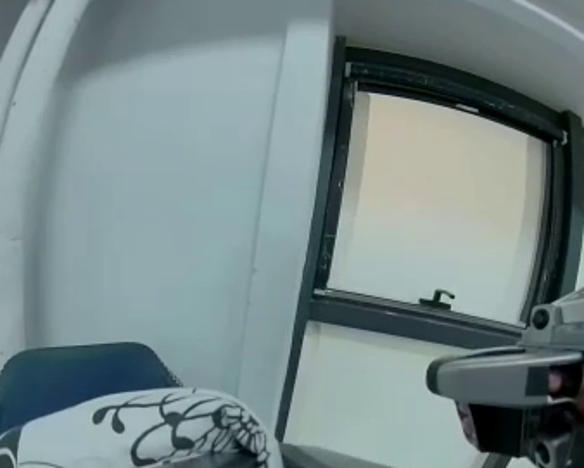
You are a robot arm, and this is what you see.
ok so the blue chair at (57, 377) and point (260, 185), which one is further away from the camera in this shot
Point (260, 185) is further.
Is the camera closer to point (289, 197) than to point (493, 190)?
yes
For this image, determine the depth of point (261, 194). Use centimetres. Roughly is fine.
It's about 56 centimetres away.
